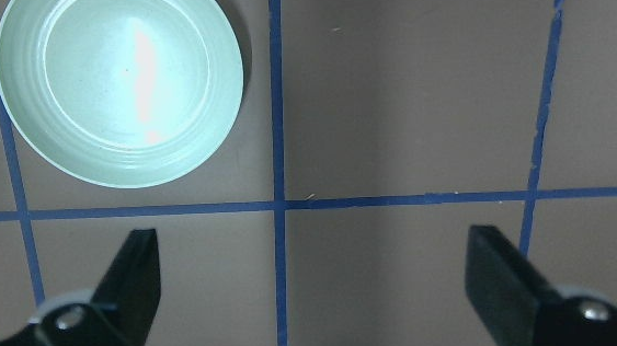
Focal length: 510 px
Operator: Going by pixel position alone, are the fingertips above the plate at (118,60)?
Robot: no
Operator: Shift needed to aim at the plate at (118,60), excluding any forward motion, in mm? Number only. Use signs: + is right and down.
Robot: -150, -25
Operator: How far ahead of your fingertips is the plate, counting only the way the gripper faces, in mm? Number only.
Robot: 281
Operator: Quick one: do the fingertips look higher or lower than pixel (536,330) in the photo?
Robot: higher
